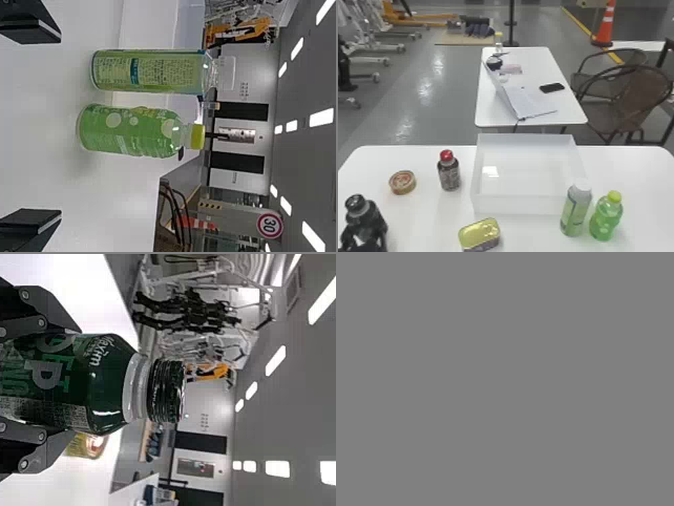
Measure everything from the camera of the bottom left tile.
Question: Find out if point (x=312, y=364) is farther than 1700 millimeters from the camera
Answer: Yes

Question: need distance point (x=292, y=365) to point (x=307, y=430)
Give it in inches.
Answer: Approx. 60.4 inches

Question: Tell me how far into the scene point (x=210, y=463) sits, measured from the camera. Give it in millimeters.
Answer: Approx. 8223 millimeters

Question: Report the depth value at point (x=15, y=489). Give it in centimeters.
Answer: Approx. 22.2 centimeters

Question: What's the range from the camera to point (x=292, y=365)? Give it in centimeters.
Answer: Approx. 462.0 centimeters

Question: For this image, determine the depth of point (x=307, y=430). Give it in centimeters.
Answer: Approx. 363.3 centimeters

